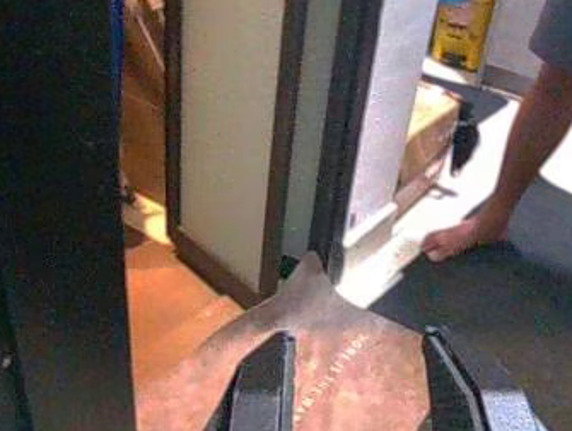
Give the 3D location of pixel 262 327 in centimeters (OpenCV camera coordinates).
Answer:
(-4.1, 19.1, 117.0)

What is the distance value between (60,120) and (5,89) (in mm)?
40

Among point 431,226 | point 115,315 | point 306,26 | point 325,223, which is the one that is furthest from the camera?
point 431,226

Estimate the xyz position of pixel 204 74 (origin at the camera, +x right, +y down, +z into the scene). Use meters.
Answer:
(-0.130, -0.222, 1.118)

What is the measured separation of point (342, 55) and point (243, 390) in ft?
3.375

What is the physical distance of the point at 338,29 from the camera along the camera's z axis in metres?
1.061

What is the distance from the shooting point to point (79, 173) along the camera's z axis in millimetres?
400

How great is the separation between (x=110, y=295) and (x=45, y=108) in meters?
0.150

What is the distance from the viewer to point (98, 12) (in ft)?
1.206

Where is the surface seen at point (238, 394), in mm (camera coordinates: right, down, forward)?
(-6, 23, 88)

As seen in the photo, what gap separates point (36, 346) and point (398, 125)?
37.48 inches

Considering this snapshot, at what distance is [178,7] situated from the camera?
1106mm

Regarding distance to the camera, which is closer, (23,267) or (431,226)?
(23,267)

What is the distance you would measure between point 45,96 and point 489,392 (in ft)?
1.056

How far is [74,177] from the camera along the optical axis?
0.398 metres

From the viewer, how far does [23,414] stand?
436 mm

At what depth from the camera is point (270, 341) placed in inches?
3.98

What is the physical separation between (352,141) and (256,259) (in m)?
0.252

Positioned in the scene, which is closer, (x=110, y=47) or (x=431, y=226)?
(x=110, y=47)

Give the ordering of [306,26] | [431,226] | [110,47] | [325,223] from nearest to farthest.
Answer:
[110,47], [306,26], [325,223], [431,226]

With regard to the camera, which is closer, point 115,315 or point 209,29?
point 115,315

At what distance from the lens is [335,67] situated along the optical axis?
1.088 meters

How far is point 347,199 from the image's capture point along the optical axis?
1.216 meters
